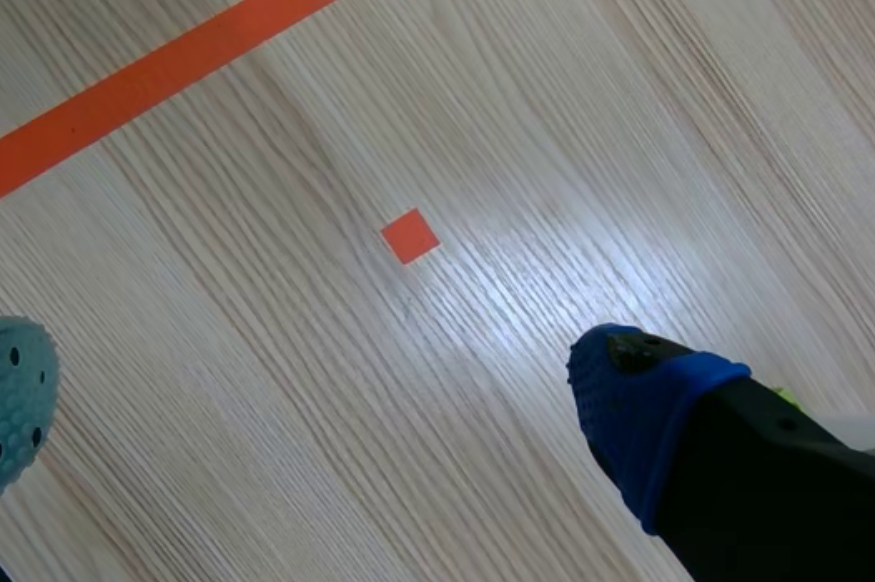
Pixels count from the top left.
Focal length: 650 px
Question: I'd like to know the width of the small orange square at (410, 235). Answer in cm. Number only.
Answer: 2.1

